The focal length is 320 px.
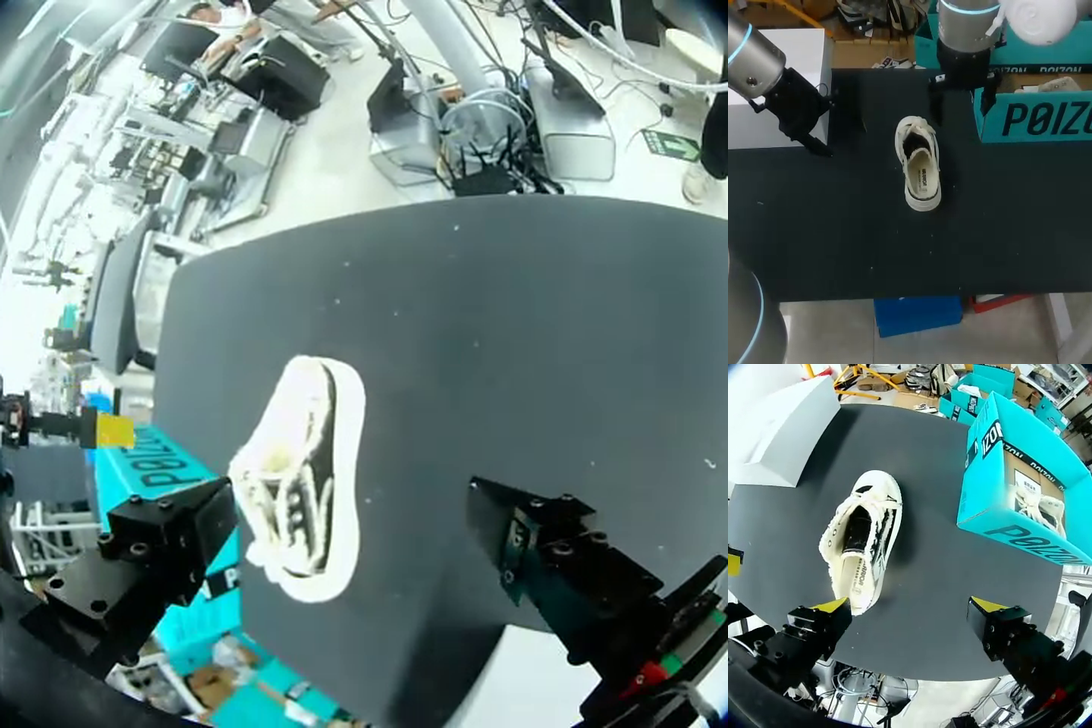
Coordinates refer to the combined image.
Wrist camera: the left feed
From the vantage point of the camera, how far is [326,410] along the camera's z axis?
0.268 meters

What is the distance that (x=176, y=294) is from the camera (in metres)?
0.621

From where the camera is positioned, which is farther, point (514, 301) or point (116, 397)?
point (116, 397)

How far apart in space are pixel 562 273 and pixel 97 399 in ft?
5.405

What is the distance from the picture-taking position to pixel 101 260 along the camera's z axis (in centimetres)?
201.3

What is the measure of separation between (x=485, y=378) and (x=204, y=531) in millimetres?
227

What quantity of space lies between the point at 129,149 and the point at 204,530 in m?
3.874

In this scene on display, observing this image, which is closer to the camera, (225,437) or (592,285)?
(592,285)

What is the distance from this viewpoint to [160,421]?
61.2 centimetres

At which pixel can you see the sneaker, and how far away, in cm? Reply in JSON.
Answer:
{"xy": [304, 478], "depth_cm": 23.5}

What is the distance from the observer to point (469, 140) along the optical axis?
77.9cm

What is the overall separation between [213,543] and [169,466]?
0.452 metres

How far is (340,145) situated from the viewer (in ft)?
4.676

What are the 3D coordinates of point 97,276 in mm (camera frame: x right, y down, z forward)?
(-2348, -806, 2039)

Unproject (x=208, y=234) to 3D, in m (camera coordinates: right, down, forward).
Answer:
(-1.179, -1.008, 2.111)

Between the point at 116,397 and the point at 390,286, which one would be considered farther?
the point at 116,397

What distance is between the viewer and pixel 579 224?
0.673 feet

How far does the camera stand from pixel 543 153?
72.7cm
